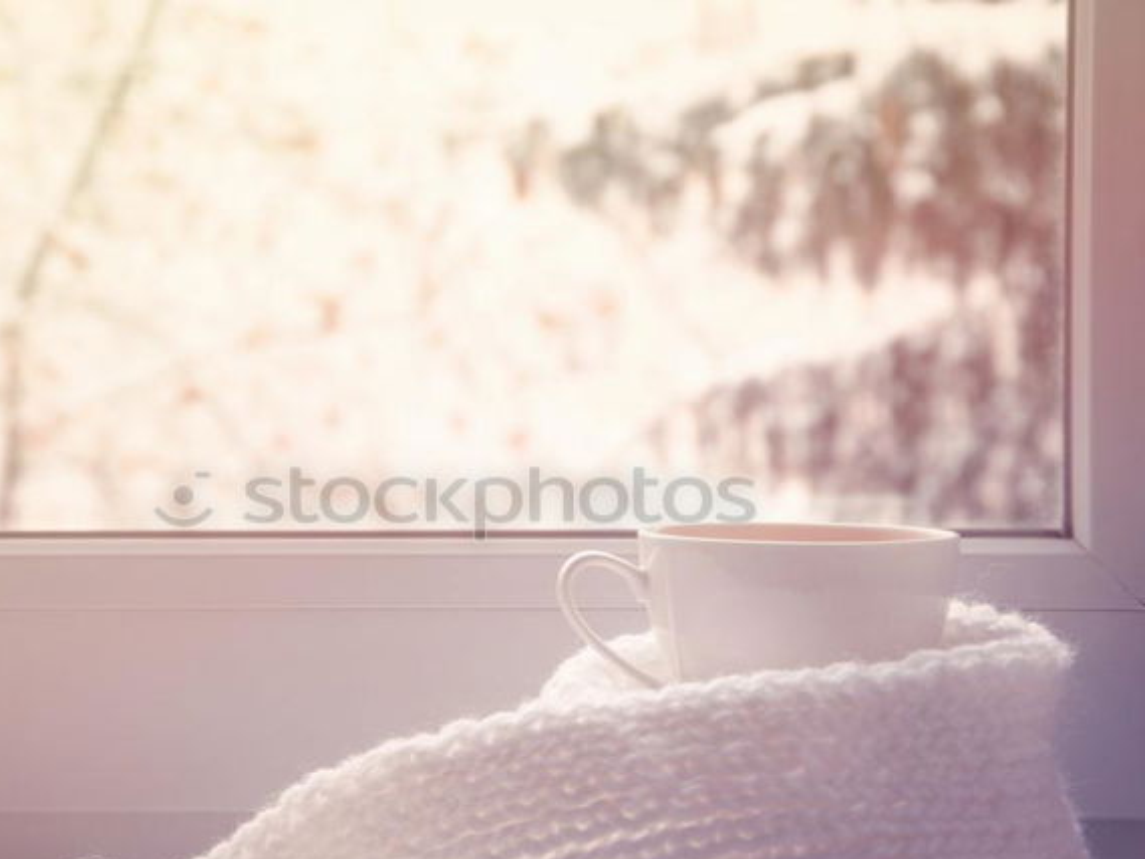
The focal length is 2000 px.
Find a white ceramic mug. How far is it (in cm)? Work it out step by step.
Location: (777, 592)
Endpoints: (560, 600), (950, 588)
Size in pixels = √((950 - 560)² + (600 - 588)²) = 390 px
Physical size ≈ 11.3 cm
Distance = focal length × physical size / size in pixels = 2000 × 11.3 / 390 = 57.9 cm
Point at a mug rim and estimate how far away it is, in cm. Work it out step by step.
Location: (799, 530)
Endpoints: (638, 534), (956, 534)
Size in pixels = 956 - 638 = 318 px
Physical size ≈ 9.9 cm
Distance = focal length × physical size / size in pixels = 2000 × 9.9 / 318 = 62.3 cm
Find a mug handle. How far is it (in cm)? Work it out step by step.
Location: (580, 618)
Endpoints: (580, 552), (648, 686)
Size in pixels = √((648 - 580)² + (686 - 552)²) = 150 px
Physical size ≈ 4.8 cm
Distance = focal length × physical size / size in pixels = 2000 × 4.8 / 150 = 64.0 cm
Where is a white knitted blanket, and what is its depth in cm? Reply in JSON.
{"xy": [657, 819], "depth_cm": 54.4}
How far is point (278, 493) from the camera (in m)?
0.887
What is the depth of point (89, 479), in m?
0.888
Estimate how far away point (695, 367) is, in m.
0.875
